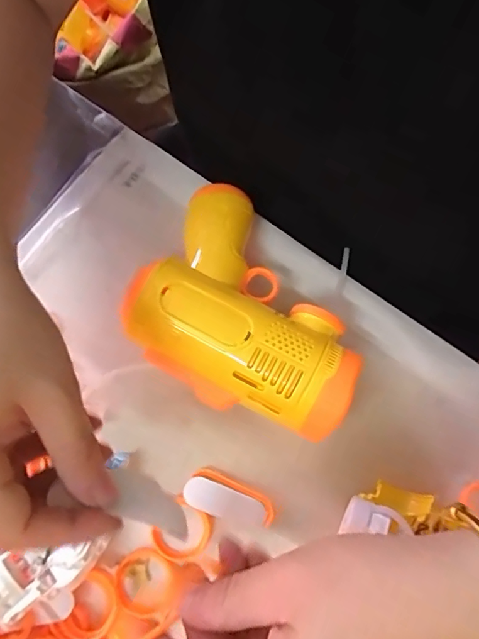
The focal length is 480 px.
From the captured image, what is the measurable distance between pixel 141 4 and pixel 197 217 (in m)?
0.34

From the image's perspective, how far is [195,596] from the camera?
0.633 feet

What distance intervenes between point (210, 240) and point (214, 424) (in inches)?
4.49

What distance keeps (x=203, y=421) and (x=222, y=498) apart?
0.154ft

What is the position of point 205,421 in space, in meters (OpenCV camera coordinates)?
(-0.021, 0.064, 0.302)

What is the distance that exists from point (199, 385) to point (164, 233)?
4.54 inches

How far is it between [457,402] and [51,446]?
0.24m

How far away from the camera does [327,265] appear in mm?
325

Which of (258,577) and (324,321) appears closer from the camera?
(258,577)

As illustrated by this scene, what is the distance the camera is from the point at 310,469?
296mm

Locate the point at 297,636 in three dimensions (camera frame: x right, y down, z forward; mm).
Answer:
(19, 107, 164)

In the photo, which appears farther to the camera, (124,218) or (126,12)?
(126,12)

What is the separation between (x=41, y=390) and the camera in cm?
18.0

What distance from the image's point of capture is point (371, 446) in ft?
0.98

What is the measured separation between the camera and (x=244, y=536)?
0.924 feet

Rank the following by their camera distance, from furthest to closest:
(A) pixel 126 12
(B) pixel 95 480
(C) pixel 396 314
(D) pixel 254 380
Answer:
1. (A) pixel 126 12
2. (C) pixel 396 314
3. (D) pixel 254 380
4. (B) pixel 95 480

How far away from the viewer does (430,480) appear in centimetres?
28.9

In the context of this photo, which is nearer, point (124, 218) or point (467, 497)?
point (467, 497)

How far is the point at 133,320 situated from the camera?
0.876 feet

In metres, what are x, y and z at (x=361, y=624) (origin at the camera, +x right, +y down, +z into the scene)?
(0.041, 0.104, 0.164)

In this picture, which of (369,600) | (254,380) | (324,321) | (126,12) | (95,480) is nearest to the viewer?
(369,600)

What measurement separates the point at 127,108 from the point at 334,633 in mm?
588

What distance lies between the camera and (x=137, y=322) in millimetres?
266
